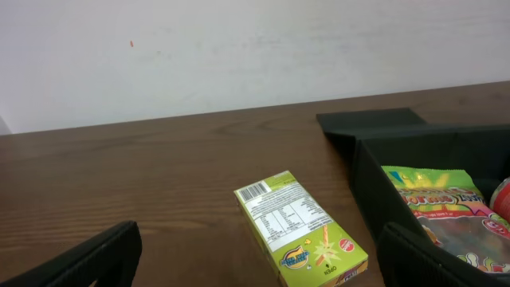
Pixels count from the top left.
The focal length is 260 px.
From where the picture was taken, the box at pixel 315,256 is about 0.241 meters away.
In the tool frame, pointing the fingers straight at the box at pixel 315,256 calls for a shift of 0.055 meters right and 0.128 meters down.
